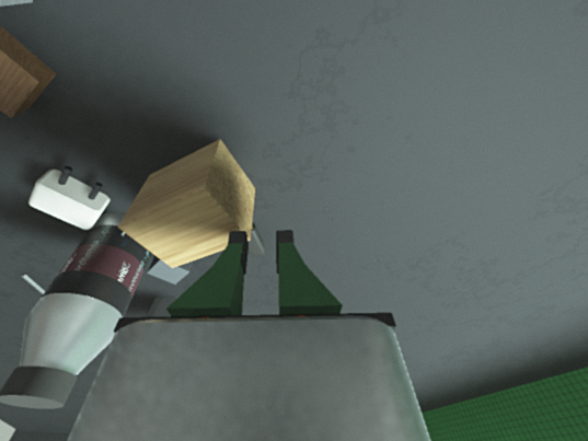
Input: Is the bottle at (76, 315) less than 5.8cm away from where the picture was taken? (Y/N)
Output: N.
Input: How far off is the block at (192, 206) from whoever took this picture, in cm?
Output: I'd estimate 13.4cm.
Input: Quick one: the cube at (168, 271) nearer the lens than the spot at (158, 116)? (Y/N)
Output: N.
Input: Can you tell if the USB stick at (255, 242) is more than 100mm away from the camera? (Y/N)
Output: Y.
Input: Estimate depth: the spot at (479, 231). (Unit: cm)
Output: Its depth is about 24.1cm.
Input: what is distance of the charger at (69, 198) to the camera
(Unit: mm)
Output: It's roughly 166mm from the lens.
